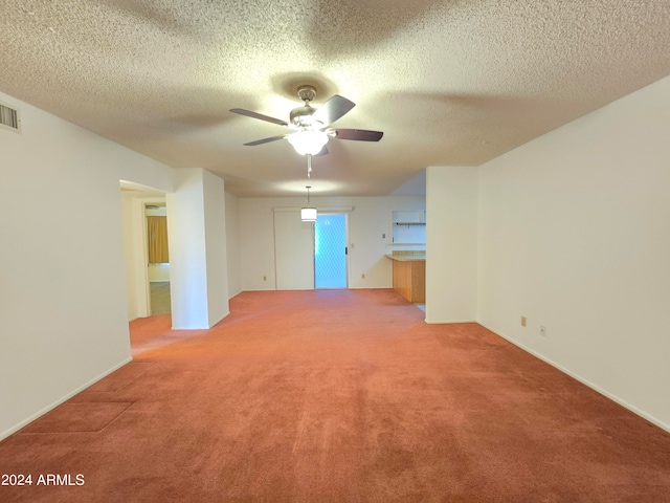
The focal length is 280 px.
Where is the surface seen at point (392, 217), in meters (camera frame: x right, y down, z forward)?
(1.44, -0.86, 7.05)

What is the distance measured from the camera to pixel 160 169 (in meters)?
3.63

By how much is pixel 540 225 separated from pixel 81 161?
4423mm

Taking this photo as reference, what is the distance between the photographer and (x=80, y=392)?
2.38m

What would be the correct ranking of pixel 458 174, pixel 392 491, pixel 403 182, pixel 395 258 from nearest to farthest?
1. pixel 392 491
2. pixel 458 174
3. pixel 403 182
4. pixel 395 258

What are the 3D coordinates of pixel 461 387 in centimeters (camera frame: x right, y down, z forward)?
(109, 117, 241)

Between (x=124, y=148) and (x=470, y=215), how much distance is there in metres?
4.47

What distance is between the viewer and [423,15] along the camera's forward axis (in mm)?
1273

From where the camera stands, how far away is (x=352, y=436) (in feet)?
6.00

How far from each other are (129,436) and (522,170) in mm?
4294

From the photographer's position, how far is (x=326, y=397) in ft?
7.48

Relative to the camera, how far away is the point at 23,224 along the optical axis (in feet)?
6.50

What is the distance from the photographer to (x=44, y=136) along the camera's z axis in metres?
2.14

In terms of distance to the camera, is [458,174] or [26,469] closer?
[26,469]

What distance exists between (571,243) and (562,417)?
1.46m

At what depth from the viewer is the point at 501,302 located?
3.62 m

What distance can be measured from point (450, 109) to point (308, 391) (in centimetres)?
256

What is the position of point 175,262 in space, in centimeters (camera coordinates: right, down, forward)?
(-229, 16, 402)

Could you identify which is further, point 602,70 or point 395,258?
point 395,258

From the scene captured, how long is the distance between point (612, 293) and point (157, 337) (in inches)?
192

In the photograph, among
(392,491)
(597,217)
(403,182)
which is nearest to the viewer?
(392,491)

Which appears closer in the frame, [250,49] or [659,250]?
[250,49]

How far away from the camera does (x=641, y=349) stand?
197cm
